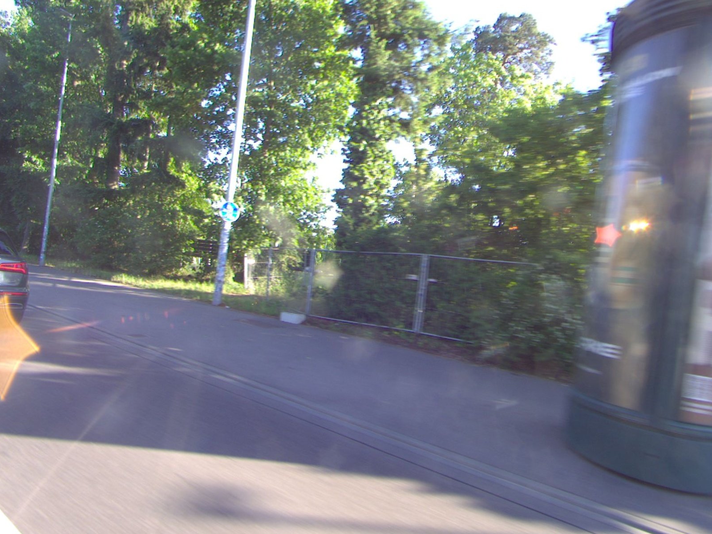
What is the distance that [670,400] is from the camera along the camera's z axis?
3658 mm

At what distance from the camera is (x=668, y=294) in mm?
3728

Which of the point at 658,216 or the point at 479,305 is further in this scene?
the point at 479,305

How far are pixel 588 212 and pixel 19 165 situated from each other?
31.3 meters

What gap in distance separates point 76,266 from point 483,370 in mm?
22353

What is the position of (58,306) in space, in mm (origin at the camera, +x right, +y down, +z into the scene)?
(-7101, 912, 10876)

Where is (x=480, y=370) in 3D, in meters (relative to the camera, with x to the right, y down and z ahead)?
(2.44, 1.94, 8.47)

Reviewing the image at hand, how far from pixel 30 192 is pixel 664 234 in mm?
31827

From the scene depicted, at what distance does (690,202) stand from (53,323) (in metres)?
10.1

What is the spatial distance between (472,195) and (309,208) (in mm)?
11666

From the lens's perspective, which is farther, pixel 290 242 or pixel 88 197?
pixel 88 197

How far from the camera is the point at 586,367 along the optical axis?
14.3 feet

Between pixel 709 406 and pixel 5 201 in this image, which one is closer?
pixel 709 406

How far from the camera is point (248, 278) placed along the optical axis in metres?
19.9

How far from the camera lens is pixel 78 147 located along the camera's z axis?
25.1 metres

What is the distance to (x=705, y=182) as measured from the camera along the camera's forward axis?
375 centimetres

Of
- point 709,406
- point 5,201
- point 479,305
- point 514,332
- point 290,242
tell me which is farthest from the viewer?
point 5,201

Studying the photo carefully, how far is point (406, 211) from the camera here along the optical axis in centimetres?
1268

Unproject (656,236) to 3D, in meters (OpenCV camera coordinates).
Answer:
(2.74, -0.27, 3.88)

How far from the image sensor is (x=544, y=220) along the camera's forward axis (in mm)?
10625

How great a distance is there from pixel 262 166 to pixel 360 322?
1004 centimetres

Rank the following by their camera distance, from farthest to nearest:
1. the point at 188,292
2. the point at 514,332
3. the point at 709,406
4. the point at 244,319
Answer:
1. the point at 188,292
2. the point at 244,319
3. the point at 514,332
4. the point at 709,406

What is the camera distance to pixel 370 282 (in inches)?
436
